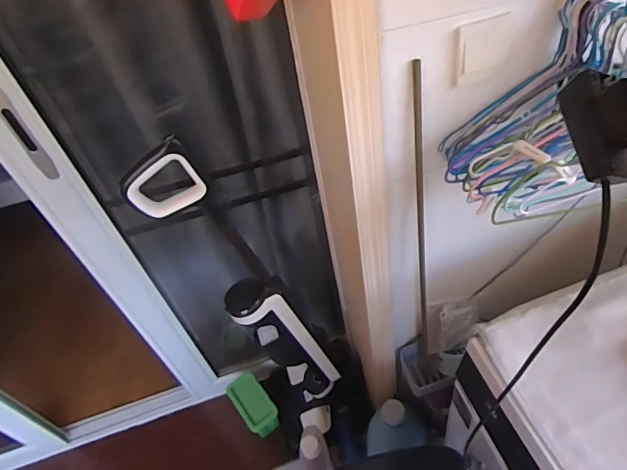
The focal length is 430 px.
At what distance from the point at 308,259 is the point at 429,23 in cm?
87.4

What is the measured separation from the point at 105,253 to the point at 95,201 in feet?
0.475

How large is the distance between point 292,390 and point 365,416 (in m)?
0.267

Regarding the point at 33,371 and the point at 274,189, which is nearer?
the point at 274,189

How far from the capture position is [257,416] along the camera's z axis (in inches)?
50.82

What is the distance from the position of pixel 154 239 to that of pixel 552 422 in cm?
109.7

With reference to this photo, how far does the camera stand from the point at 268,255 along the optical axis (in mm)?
1329

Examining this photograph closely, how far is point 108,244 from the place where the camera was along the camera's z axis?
1.035 m

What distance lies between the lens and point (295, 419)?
4.555 feet

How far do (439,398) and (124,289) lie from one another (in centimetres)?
85.5

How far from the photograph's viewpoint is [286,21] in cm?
77.0

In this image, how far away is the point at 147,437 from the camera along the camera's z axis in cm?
147.0

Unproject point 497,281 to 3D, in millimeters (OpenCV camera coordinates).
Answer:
(429, 108, 969)

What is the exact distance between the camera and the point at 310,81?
32.63 inches

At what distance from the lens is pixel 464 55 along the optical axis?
0.581 meters

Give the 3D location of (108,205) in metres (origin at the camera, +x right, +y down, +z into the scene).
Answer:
(-0.437, -0.063, 0.976)

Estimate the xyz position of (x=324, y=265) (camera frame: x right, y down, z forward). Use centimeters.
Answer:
(3.8, 9.5, 133.6)

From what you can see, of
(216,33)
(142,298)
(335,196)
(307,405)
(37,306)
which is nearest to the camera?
(216,33)

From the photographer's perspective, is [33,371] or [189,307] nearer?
[189,307]

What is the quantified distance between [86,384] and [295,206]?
1131mm

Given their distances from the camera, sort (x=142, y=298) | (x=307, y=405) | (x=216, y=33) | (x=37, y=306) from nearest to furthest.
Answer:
(x=216, y=33) < (x=142, y=298) < (x=307, y=405) < (x=37, y=306)

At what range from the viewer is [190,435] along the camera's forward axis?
4.693 ft

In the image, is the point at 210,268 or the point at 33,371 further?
the point at 33,371
